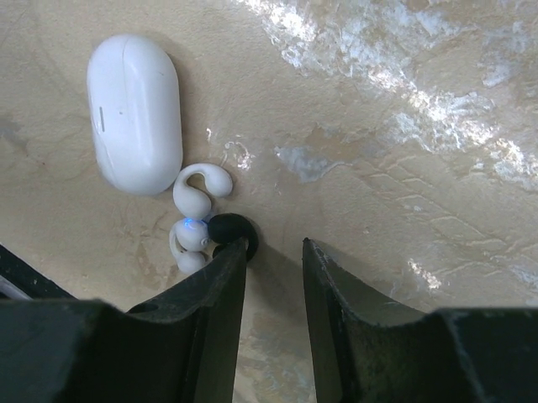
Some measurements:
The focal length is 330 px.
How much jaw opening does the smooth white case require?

3.6 centimetres

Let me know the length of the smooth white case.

6.4 centimetres

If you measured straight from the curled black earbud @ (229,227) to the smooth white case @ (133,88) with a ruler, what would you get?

6.9 centimetres

